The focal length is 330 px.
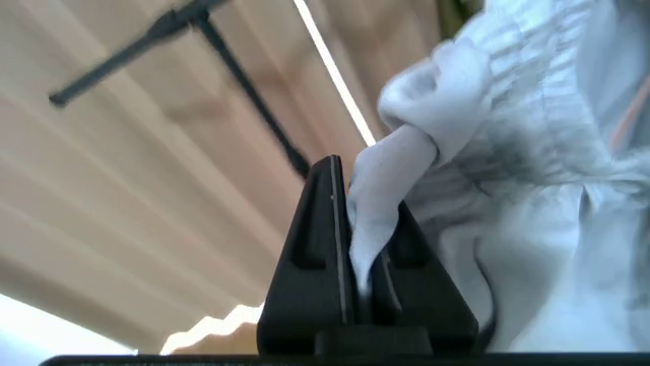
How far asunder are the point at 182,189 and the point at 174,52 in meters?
0.36

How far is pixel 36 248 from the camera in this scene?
0.94 metres

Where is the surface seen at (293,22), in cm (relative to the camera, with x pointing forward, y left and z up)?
(65.1, 5.5, 31.6)

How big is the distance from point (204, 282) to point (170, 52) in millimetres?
827

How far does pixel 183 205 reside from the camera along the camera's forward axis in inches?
35.49

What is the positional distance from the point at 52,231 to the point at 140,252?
9.04 inches

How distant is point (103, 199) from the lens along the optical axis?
33.15 inches

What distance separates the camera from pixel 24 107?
0.66m

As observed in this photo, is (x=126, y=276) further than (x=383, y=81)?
Yes

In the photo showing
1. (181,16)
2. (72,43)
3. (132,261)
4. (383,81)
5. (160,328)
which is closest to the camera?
(181,16)

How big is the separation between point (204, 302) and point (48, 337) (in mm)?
558

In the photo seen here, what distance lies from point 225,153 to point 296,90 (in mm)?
229

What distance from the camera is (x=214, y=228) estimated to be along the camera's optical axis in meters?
0.98

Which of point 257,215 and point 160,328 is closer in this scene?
point 257,215

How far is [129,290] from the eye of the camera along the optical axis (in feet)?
3.78

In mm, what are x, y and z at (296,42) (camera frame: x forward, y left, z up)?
(677, 51, 288)

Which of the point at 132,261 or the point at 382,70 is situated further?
the point at 132,261

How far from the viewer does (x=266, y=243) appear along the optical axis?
1072 mm

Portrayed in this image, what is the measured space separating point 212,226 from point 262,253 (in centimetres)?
21.2

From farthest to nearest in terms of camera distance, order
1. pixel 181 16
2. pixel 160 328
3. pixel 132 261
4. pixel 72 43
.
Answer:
1. pixel 160 328
2. pixel 132 261
3. pixel 72 43
4. pixel 181 16

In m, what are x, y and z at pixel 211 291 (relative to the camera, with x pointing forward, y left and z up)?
(1.229, 0.407, -0.408)

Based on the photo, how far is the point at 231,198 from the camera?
0.91m

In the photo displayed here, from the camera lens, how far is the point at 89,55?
59.3cm
